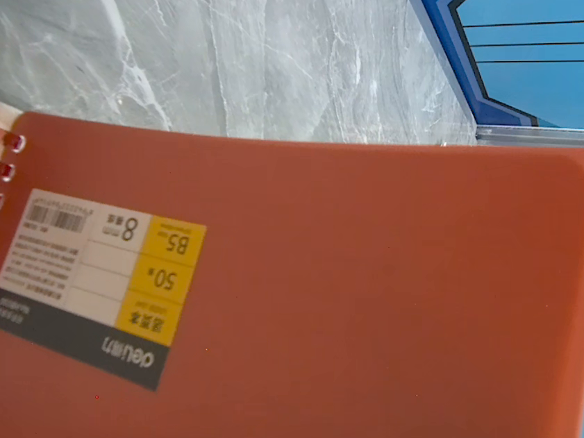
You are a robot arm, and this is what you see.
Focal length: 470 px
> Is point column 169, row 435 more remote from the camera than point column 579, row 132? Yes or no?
no
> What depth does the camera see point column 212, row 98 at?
roughly 25.4 centimeters
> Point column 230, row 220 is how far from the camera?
roughly 11.8 centimeters
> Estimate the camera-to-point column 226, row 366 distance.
roughly 10.8 centimeters
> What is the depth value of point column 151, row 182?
roughly 13.7 centimeters
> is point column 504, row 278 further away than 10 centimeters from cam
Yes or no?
no
